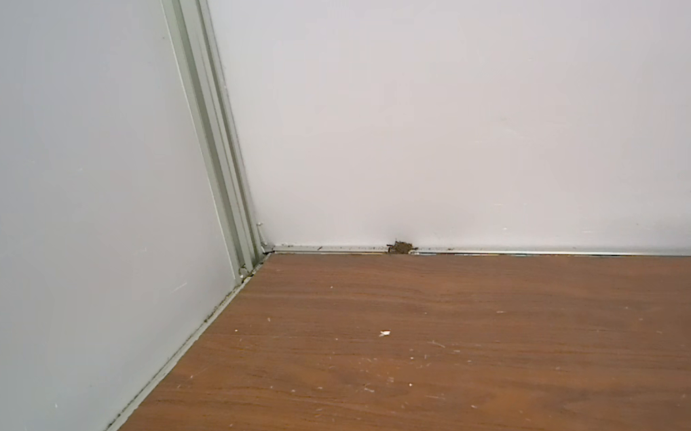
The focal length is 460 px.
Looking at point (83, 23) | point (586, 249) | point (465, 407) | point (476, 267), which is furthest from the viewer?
point (586, 249)

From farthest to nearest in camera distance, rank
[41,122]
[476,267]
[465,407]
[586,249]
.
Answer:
[586,249] > [476,267] > [41,122] > [465,407]

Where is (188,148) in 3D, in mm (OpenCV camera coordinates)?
(-153, -56, 466)

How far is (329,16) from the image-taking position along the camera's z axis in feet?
1.551

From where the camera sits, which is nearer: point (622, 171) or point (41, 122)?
point (41, 122)

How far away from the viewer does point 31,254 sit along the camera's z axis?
309 mm

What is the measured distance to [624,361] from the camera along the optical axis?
11.43 inches

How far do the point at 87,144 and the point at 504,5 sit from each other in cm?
35.6

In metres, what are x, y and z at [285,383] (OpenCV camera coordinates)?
(-0.042, 0.111, 0.305)

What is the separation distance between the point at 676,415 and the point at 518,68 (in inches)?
11.76

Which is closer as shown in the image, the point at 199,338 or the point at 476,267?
the point at 199,338

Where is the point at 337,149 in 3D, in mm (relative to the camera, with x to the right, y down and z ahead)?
(-8, -62, 515)

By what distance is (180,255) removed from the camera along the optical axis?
44.3 centimetres

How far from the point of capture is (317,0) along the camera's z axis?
1.545 feet

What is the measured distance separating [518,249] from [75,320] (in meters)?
0.417

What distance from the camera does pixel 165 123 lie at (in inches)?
17.33

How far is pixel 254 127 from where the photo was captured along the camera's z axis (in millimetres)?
529

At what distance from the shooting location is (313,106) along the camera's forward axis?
50.6 cm

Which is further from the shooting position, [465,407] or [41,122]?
[41,122]

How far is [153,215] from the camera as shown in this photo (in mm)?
416

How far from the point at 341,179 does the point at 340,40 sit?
12.8 centimetres

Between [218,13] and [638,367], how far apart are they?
0.469 m

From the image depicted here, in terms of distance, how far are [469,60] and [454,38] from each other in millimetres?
22
